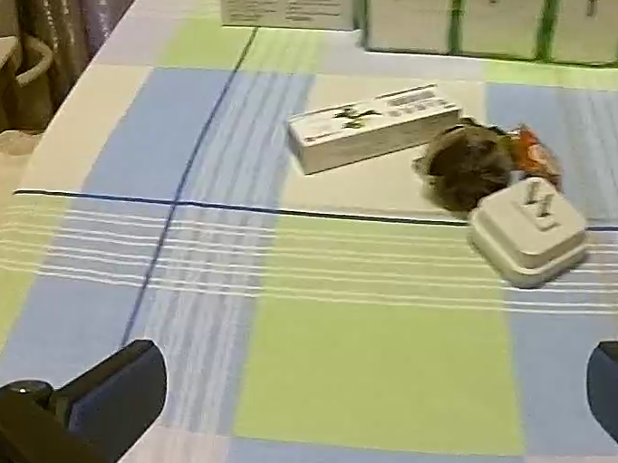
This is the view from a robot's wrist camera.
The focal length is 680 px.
estimated depth of the table at <378, 390> = 0.350 meters.
pixel of the long white box = <373, 123>
the plug depth (from camera) = 0.407 meters.
range to the red packet = 0.469 meters.
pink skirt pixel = No pink skirt in this image.
